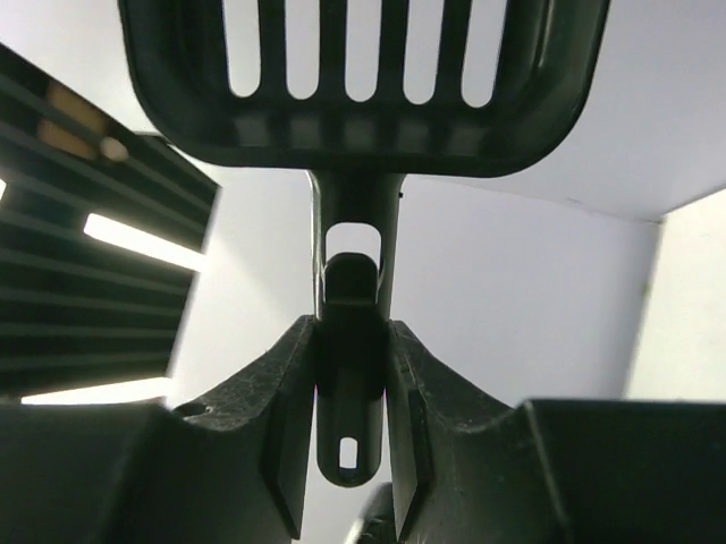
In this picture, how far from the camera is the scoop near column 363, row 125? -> Around 0.12 m
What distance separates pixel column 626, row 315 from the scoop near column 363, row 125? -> Around 0.97 m
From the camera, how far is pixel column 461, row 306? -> Around 0.96 m
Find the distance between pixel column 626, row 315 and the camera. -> Around 0.91 m
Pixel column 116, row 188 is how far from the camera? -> Around 2.49 m
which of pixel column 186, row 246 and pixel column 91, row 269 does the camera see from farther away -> Pixel column 186, row 246
